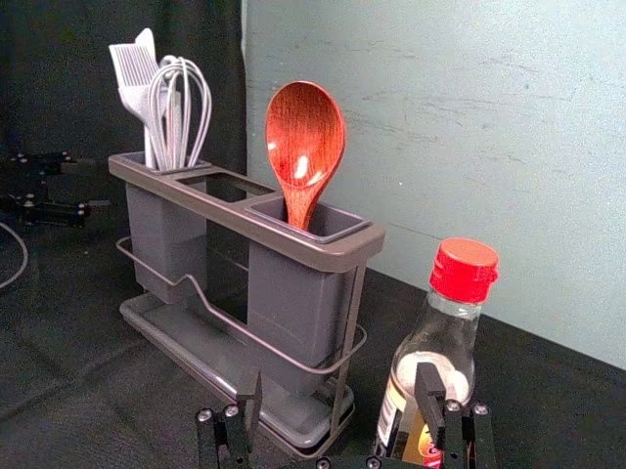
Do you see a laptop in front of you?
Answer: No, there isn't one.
Where along the depth axis is the spot at (212, 264), counting from the camera, in centimetres?
Answer: 50.2 cm.
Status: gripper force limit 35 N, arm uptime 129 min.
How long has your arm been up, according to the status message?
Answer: 129 minutes.
What depth does the camera see the spot at (82, 114) at, in centimetres?
Answer: Approximately 76.9 cm.
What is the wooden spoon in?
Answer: A grey compartment of the utensil holder.
With the bottle seen at (452, 317) as zero, what's the depth of the spot at (104, 401), in centimetres?
Answer: Something like 9.2 cm.
From the viewpoint of this shot, is the spot at (158, 344) under 77 cm away?
Answer: yes
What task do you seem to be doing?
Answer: Reaching for the bottle.
